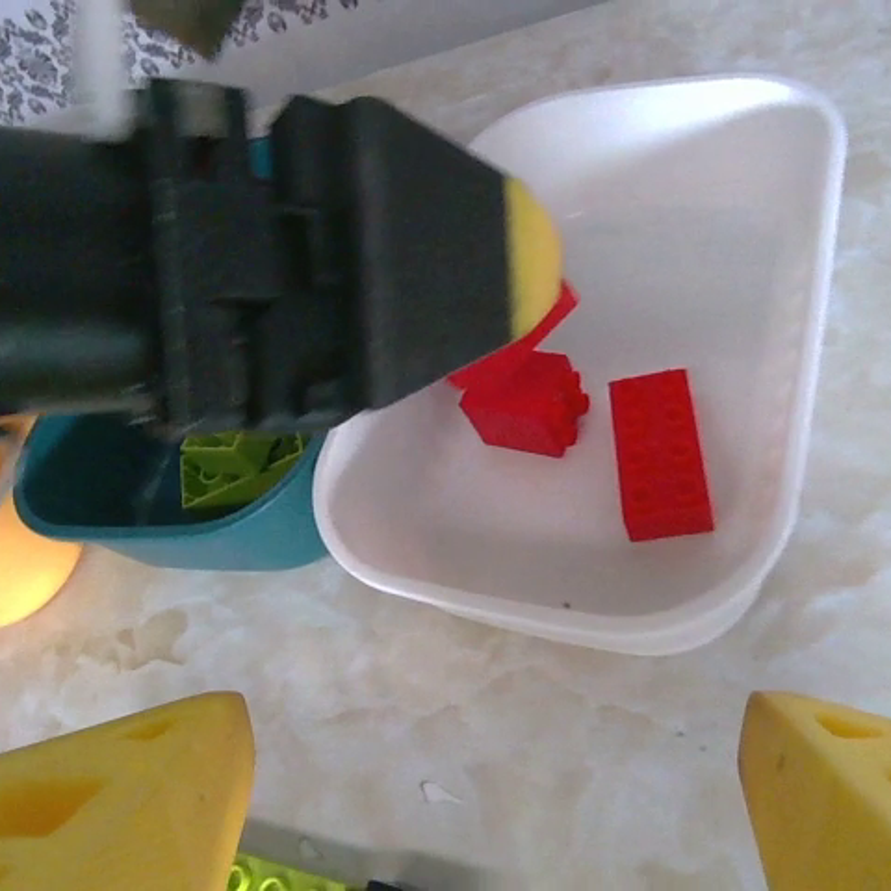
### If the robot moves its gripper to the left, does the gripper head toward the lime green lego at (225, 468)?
yes

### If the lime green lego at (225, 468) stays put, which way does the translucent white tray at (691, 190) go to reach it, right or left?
left

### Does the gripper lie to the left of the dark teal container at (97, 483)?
no

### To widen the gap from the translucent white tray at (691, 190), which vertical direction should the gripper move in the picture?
down

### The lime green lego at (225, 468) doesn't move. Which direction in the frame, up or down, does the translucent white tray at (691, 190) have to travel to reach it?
down

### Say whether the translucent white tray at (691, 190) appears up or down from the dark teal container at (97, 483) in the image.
up

